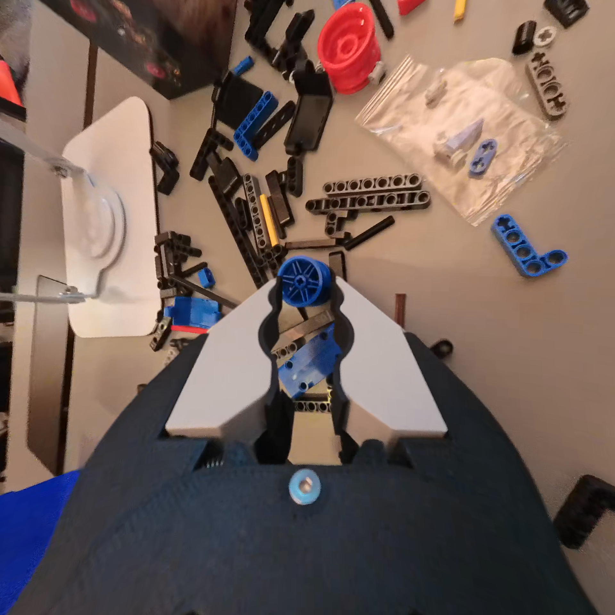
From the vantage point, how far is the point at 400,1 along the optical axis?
0.431ft

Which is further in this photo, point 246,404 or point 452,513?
point 246,404

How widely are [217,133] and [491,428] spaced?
0.757 feet

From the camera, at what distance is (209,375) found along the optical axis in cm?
7.7

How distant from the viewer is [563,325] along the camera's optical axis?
113mm

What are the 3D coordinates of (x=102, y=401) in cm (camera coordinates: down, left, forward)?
(10.4, 22.6, 28.4)

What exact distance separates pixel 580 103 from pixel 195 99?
244 millimetres

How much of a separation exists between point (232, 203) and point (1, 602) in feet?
1.036

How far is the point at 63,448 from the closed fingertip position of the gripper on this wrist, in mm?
416

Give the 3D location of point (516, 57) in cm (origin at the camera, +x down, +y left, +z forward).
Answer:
(-11.5, -9.6, 11.8)

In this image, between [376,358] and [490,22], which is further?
[490,22]

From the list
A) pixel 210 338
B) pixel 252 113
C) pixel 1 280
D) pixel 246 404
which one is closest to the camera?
pixel 246 404

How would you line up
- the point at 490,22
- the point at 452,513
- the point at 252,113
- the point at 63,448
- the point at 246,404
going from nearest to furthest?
the point at 452,513 < the point at 246,404 < the point at 490,22 < the point at 252,113 < the point at 63,448

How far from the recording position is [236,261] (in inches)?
7.69

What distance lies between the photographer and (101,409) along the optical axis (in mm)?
285

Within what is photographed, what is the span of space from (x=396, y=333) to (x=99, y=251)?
30.3 cm

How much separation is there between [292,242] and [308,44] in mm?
126

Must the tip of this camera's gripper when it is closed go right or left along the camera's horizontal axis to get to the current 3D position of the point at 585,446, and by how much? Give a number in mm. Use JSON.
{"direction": "right", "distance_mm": 118}

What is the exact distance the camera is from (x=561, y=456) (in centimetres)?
11.4

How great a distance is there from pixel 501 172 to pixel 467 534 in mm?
144

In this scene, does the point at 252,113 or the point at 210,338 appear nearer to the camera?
the point at 210,338

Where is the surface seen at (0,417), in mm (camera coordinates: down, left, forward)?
(644, 1794, 1507)

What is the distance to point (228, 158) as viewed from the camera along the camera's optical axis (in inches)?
7.39

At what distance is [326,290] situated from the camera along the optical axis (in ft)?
0.471

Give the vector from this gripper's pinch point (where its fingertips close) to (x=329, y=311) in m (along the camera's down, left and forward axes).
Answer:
(0.018, -0.013, 0.004)

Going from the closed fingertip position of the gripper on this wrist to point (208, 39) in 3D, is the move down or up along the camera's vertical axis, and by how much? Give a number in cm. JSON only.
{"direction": "up", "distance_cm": 16.9}

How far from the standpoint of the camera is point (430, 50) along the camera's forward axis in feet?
0.440
